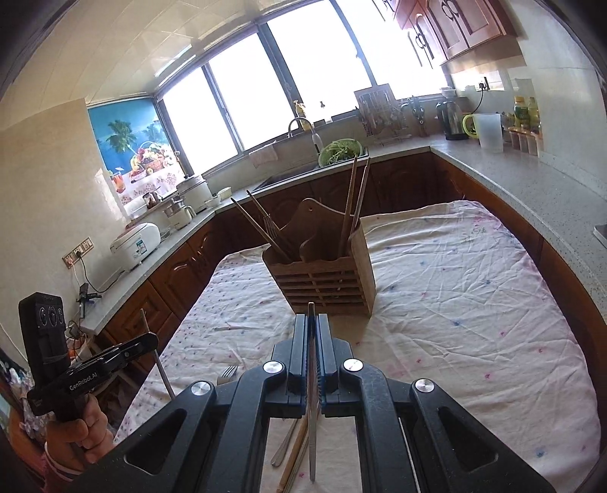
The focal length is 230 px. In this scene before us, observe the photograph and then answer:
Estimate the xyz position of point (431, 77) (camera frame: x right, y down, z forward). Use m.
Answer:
(0.961, -1.430, 1.216)

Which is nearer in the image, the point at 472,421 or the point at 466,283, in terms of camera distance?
the point at 472,421

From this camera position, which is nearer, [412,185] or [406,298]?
[406,298]

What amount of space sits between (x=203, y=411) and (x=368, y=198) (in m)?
1.309

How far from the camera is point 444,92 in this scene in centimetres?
118.6

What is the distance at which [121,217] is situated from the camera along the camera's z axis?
1.288 m

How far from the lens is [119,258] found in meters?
1.069

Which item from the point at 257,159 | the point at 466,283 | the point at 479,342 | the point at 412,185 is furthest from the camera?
the point at 257,159

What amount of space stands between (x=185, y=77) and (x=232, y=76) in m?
0.552

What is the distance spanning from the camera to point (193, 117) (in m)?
1.816

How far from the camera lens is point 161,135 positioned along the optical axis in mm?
1792

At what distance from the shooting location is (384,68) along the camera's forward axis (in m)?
1.297

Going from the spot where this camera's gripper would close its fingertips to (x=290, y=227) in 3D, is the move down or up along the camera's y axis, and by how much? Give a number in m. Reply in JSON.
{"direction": "up", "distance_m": 0.091}

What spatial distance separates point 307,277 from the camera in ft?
1.141

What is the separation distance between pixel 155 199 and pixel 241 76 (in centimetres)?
132.4

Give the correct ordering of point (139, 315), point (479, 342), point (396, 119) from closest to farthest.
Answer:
1. point (479, 342)
2. point (139, 315)
3. point (396, 119)

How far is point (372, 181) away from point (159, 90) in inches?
94.99

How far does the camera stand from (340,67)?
1.376 m

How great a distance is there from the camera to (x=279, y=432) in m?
0.235

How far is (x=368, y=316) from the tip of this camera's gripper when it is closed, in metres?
0.249

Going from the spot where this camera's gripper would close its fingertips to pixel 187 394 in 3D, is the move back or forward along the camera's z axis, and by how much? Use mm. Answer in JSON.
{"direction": "back", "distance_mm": 72}

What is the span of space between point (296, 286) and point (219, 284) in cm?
35.9

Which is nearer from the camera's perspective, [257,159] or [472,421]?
[472,421]

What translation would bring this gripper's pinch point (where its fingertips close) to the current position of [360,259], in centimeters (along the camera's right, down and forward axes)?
(7.0, -3.7, 18.7)

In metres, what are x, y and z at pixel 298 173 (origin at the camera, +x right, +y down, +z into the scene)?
(-0.069, -0.616, 1.587)

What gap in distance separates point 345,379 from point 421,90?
2032mm

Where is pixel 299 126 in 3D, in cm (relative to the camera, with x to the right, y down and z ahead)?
(-6.6, -103.3, 158.7)
